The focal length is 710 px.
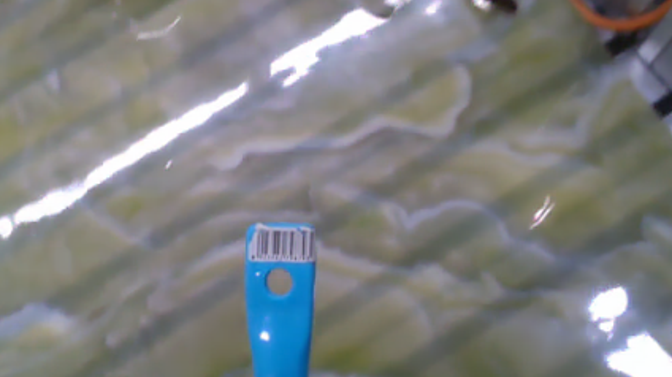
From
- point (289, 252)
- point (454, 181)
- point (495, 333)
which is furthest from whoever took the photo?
point (454, 181)

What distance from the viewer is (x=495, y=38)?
0.387 m

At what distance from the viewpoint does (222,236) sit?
0.362 m

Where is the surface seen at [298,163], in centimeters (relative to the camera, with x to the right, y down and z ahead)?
(-1.9, -1.3, 37.2)

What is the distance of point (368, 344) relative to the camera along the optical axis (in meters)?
0.344

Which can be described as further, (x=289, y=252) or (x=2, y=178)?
(x=2, y=178)

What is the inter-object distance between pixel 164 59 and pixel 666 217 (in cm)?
27.0

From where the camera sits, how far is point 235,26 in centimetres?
39.6

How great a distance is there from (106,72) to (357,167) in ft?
0.488

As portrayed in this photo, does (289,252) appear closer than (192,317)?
Yes

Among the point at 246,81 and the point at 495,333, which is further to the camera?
the point at 246,81

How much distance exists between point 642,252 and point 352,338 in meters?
0.144

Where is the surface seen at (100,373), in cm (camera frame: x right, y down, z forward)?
(-11.6, 9.1, 34.4)

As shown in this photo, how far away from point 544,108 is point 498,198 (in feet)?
0.177

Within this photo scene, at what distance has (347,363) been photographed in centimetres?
34.2

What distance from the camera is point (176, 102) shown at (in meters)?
0.384

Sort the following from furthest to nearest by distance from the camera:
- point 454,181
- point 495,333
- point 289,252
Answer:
point 454,181
point 495,333
point 289,252

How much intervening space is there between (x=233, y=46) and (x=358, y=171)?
0.100 meters

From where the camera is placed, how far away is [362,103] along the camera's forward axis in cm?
38.0

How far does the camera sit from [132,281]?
35.7 centimetres

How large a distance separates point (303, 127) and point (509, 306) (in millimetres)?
137

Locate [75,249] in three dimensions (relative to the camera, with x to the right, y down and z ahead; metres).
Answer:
(-0.135, 0.031, 0.363)

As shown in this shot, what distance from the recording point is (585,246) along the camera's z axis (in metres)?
0.354
